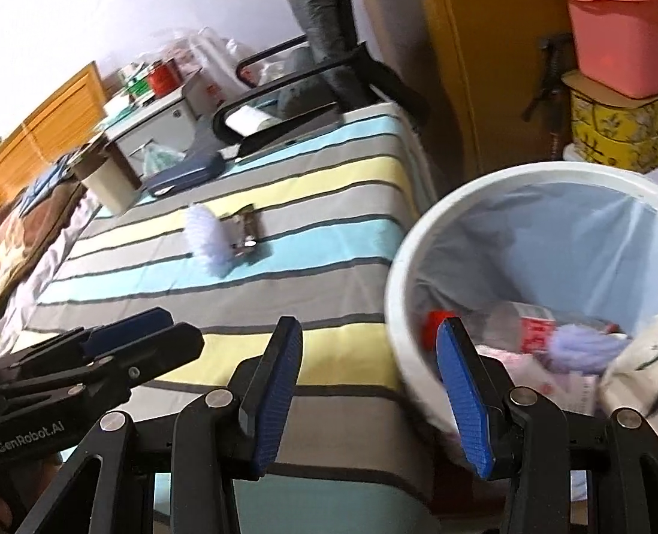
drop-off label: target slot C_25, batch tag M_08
(1) Figure out whether point <226, 469> or point <412, 251> is nearer the camera.
Solution: Point <226, 469>
(2) how much further is the bin near <555, 181> than point <425, 509> from the cam
A rough figure will do.
Solution: 0.09 m
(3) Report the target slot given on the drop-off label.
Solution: C_25
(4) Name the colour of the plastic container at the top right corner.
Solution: The container at the top right is pink.
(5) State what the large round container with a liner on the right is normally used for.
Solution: It is normally used for holding rubbish.
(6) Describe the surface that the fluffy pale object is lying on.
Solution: It is lying on a bed-like surface covered with striped fabric.
